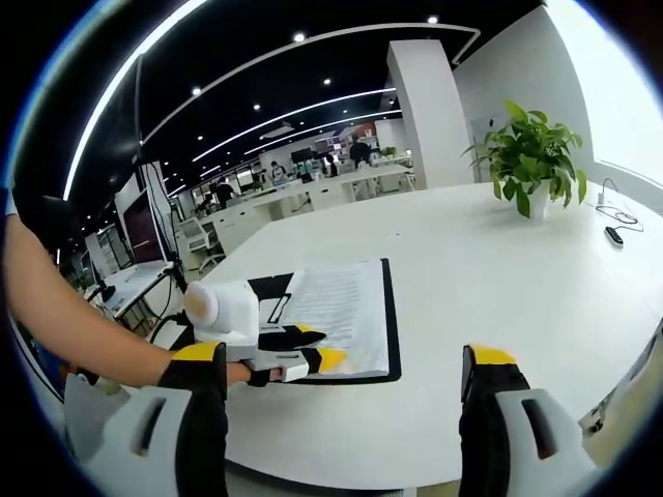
The extra depth of the surface at (420, 141) over the surface at (329, 256) is 1.77 metres.
In this image, the depth of the white pillar at pixel (427, 115) is roughly 2.21 metres.
The image puts the surface at (433, 121) at a depth of 2.24 metres.
Relative to the camera, the surface at (305, 218) sits at a depth of 1.11 metres.
The z-distance from the camera to the surface at (491, 249) is 0.42 metres.
Out of the surface at (383, 332) and the surface at (337, 112), closest to the camera is the surface at (383, 332).
